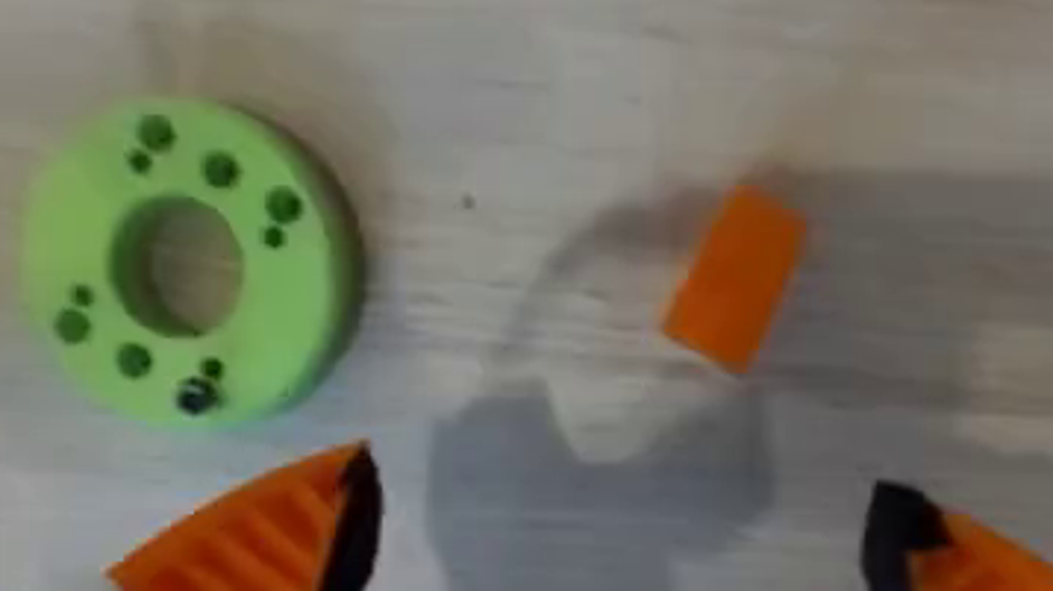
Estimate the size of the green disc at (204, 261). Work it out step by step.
Actual size: about 9.1 cm
Endpoints: (22, 261), (354, 261)
Size in pixels = 354 - 22 = 332 px
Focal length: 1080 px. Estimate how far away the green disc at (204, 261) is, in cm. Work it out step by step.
Distance from the camera = focal length * actual size / size in pixels = 1080 * 9.1 / 332 = 29.6 cm
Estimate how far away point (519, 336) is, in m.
0.305
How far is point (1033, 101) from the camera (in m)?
0.287
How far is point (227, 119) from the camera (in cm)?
28.2
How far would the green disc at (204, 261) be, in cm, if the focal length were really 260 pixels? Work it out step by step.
Distance from the camera = focal length * actual size / size in pixels = 260 * 9.1 / 332 = 7.1 cm
